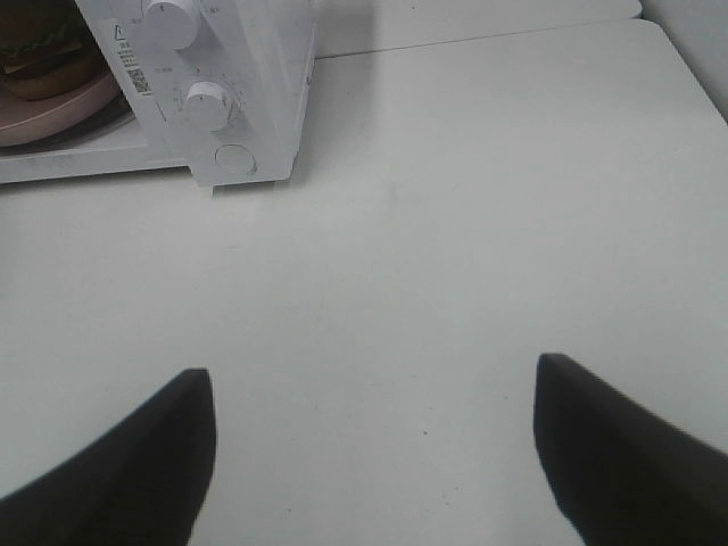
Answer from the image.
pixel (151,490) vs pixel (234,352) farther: pixel (234,352)
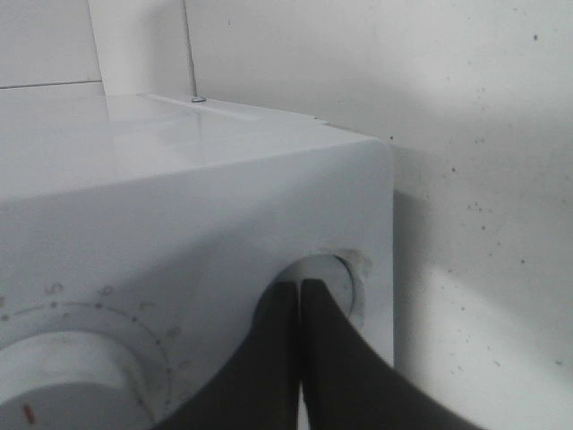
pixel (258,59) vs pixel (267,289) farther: pixel (258,59)
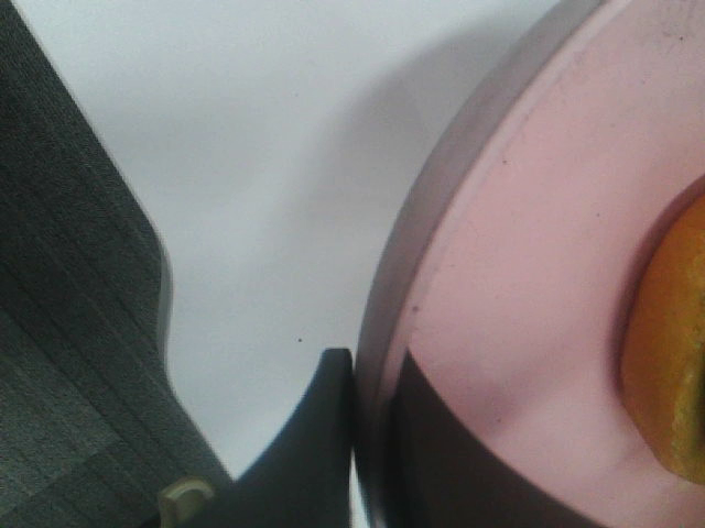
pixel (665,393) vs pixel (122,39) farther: pixel (122,39)
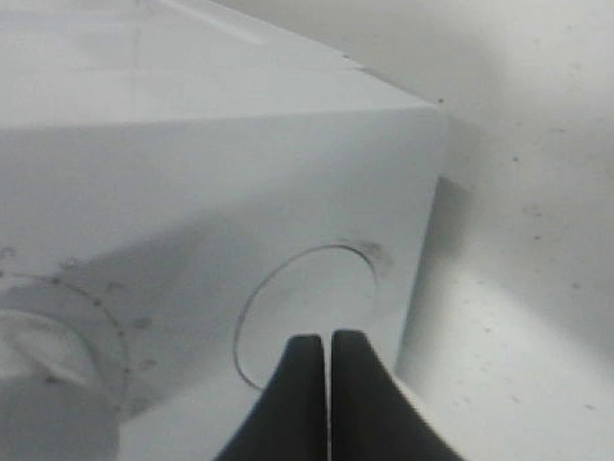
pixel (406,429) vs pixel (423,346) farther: pixel (423,346)
